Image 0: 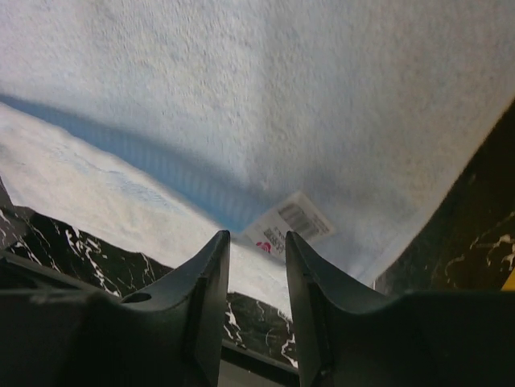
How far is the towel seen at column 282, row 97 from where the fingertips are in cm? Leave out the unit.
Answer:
6.7
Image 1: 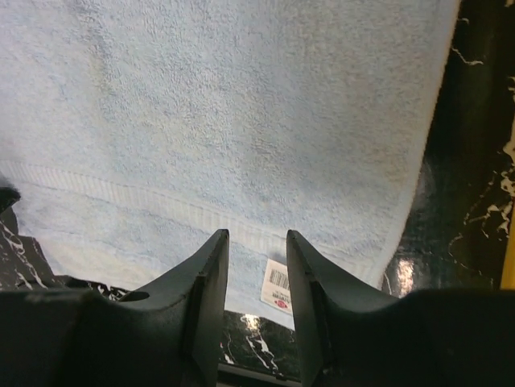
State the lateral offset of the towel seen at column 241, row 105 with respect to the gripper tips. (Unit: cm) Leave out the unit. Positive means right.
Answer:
-0.8
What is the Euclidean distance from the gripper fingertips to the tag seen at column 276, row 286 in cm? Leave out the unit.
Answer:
9.3
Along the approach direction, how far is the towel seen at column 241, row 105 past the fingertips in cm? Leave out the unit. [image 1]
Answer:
6.5
